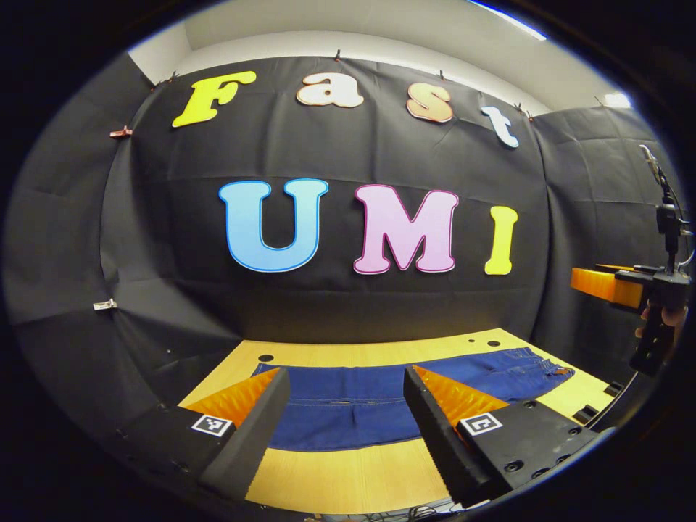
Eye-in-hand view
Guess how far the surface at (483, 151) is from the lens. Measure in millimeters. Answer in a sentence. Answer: From the lens, the surface at (483, 151) is about 756 mm away.
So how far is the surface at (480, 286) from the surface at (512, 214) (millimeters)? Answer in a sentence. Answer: The estimated distance from the surface at (512, 214) to the surface at (480, 286) is 389 mm.
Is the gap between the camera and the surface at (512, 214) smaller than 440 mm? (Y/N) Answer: N.
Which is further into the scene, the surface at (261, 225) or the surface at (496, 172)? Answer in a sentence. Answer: Comparing the surface at (496, 172) and the surface at (261, 225), the more distant object is the surface at (496, 172).
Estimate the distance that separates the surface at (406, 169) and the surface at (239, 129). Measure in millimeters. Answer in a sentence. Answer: In the real scene, the surface at (406, 169) and the surface at (239, 129) are separated by 585 mm, point to point.
